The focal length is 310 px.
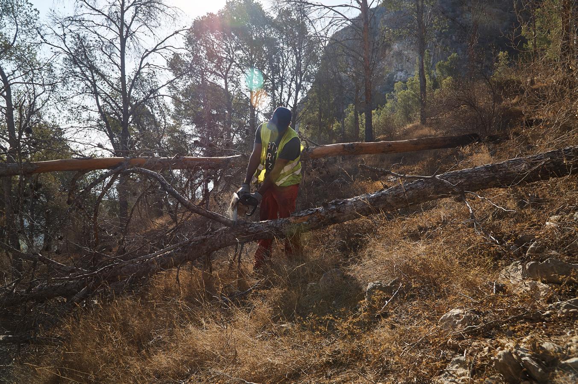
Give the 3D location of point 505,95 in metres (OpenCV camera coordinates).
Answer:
(5.99, -2.67, 8.59)

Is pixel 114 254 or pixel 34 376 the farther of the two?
pixel 114 254

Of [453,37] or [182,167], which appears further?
[453,37]

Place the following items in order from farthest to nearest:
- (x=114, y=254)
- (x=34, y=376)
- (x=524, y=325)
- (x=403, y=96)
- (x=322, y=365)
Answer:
(x=403, y=96), (x=114, y=254), (x=34, y=376), (x=322, y=365), (x=524, y=325)

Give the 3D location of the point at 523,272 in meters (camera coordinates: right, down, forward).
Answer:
(1.64, 0.56, 2.16)

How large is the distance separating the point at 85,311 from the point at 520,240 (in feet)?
14.7

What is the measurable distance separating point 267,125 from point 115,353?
305 centimetres

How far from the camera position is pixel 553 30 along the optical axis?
6340 millimetres

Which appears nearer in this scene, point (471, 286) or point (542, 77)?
point (471, 286)

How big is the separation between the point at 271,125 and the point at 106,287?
2.87m

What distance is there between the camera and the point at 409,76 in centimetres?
4372

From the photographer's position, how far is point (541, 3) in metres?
6.70

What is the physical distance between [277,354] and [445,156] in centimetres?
675

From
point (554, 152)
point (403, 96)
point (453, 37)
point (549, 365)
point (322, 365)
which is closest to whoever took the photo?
point (549, 365)

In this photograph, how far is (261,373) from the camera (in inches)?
84.6

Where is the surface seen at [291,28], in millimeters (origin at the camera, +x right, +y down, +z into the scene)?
(123, -7865, 14891)

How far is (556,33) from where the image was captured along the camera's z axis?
568 centimetres

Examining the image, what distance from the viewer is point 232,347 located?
2.45 meters

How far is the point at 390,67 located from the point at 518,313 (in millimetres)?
18383

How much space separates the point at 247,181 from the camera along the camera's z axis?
411 cm

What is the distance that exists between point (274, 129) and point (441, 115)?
6425 millimetres

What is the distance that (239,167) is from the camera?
6102mm

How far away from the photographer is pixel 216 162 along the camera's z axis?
5.69 meters
